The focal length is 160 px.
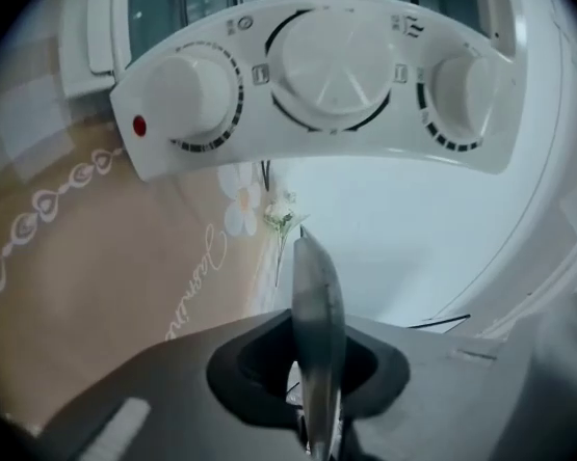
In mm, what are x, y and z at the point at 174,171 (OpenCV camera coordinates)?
(-69, -35, 80)

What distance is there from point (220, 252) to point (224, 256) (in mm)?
10

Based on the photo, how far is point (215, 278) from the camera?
21.0 cm

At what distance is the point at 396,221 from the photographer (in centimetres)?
53.1

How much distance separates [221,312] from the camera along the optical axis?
0.21 metres

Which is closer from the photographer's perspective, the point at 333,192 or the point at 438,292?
the point at 333,192

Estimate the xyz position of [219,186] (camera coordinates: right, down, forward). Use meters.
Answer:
(-0.104, -0.067, 0.224)

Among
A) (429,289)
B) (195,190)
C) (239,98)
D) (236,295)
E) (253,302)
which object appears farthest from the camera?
(429,289)

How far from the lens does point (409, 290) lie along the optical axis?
0.81 metres

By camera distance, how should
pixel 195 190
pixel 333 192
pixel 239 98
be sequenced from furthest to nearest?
pixel 333 192 → pixel 195 190 → pixel 239 98

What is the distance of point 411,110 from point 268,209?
395mm

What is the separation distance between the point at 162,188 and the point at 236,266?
179 millimetres

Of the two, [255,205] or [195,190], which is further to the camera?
[255,205]

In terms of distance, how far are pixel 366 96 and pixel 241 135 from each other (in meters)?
0.05

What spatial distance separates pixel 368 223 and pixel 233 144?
23.47 inches

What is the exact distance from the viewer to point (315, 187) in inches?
19.92

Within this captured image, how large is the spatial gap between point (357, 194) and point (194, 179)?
47.7cm

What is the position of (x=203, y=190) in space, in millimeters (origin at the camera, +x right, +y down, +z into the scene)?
(-110, -52, 188)

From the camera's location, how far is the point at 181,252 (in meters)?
0.15

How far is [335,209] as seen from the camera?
0.55 m

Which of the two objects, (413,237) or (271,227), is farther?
(413,237)

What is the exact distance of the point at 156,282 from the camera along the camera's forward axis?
0.12 meters

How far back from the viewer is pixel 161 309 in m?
0.12
